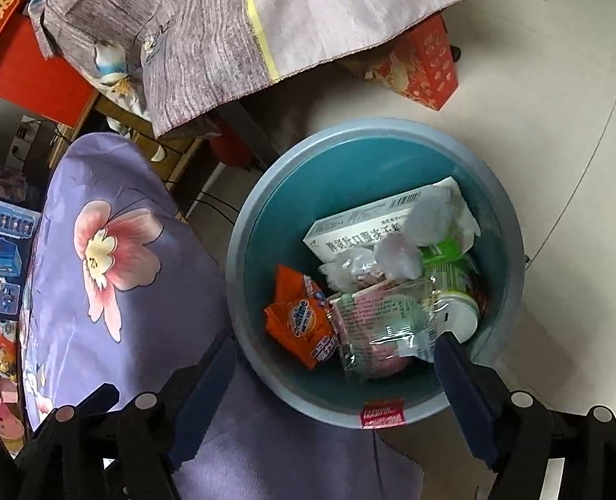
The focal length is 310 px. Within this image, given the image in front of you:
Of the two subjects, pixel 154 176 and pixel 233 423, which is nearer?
pixel 233 423

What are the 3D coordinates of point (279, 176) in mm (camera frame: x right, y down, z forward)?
(-25, -64, 267)

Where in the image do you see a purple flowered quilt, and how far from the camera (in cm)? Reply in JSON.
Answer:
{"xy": [108, 256], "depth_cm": 25.6}

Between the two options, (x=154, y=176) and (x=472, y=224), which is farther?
(x=154, y=176)

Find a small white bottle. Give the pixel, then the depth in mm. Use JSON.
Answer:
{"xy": [461, 314], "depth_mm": 219}

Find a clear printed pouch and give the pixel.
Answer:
(380, 331)

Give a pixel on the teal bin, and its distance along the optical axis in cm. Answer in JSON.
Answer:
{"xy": [506, 216], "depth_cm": 16.8}

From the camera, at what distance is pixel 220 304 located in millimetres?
269

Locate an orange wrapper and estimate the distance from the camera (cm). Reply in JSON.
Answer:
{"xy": [303, 322], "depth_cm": 25.3}

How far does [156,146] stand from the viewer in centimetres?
76.6

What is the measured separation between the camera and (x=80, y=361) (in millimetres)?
310

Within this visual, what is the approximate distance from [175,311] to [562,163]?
730 mm

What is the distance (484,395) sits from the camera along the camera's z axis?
0.069 meters

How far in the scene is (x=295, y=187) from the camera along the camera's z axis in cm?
28.4

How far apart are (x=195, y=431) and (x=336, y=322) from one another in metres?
0.194

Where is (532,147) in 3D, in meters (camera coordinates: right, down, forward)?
(0.482, -0.231, 0.520)

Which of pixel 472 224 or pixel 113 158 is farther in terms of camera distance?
pixel 113 158

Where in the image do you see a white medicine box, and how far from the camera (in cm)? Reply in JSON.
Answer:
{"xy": [365, 231], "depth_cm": 27.3}

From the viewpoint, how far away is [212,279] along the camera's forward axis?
0.946 ft

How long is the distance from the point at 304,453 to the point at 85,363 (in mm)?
296

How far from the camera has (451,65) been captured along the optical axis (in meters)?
0.556

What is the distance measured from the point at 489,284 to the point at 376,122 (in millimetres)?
162

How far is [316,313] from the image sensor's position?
0.258m
